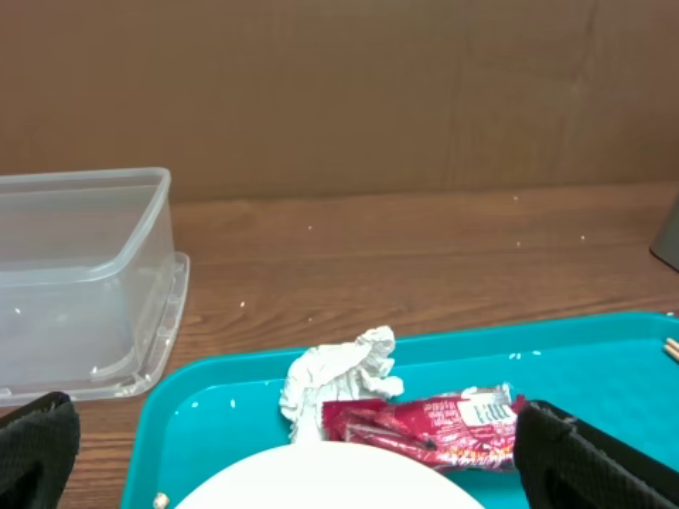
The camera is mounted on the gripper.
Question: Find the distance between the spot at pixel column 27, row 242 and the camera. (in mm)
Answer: 424 mm

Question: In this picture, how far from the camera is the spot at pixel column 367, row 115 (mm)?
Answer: 574 mm

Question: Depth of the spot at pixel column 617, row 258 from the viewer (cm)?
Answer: 48.5 cm

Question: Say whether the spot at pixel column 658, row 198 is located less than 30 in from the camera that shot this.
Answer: Yes

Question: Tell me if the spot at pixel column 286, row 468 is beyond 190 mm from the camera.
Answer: Yes

